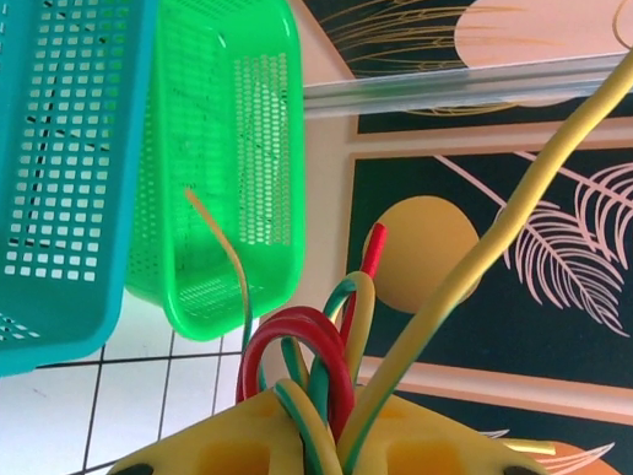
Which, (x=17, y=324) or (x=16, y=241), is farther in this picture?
(x=16, y=241)

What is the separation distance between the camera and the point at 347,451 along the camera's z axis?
0.069 m

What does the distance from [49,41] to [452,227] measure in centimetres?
54.7

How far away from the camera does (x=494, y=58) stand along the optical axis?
672mm

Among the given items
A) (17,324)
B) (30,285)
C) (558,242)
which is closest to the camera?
(17,324)

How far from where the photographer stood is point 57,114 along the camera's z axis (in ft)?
1.201

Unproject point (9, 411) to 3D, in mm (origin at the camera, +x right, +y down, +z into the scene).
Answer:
(-244, 138, 384)

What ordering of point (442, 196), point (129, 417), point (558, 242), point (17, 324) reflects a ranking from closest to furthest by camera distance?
point (17, 324) < point (129, 417) < point (558, 242) < point (442, 196)

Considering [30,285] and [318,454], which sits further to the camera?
[30,285]

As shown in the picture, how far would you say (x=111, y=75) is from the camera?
1.183 feet

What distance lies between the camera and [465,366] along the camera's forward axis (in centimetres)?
67.0

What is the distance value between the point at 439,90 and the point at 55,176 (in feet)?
1.843

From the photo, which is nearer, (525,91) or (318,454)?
(318,454)

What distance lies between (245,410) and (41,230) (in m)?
0.339

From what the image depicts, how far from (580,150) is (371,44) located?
32.2cm

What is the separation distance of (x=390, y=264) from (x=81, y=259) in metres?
0.483

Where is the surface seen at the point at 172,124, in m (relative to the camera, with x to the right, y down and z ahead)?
(-0.160, -0.126, 0.538)

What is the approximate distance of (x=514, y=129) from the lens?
698 mm

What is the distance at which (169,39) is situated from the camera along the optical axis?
0.531 m

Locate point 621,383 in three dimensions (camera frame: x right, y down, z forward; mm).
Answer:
(375, 180, 592)

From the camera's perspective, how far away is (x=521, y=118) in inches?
27.40

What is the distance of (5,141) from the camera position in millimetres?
367

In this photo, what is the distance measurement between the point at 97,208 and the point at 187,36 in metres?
0.295
